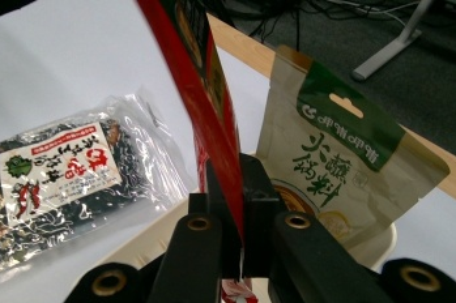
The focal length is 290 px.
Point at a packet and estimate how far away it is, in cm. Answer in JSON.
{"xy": [353, 171], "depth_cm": 20.6}
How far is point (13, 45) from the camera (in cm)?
48.7
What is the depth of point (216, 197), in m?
0.081
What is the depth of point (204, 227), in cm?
7.0
